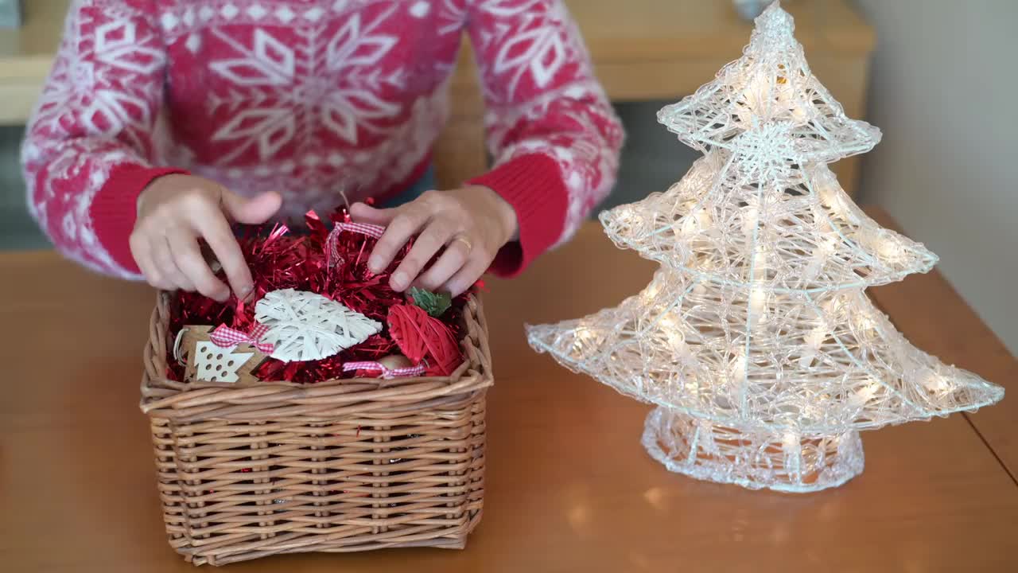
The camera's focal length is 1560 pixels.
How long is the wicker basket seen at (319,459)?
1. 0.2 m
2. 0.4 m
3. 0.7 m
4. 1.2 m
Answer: 1.
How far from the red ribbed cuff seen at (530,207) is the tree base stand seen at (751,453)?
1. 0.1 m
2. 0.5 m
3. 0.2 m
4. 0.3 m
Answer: 4.
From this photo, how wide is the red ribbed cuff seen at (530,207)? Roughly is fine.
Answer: 0.1 m
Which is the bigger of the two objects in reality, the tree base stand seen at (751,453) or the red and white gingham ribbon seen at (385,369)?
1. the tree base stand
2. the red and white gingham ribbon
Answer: 1.
